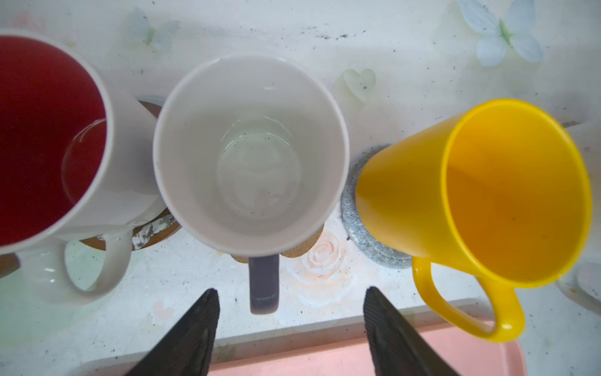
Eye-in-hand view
the grey-blue woven round at 354,208 forward distance from tips along the tool axis (centimeters):
9.6
measured fingertip distance to the glossy brown disc at 152,232 (centimeters):
12.4
the grey-blue woven round at 354,208 side relative to gripper (left/right):
right
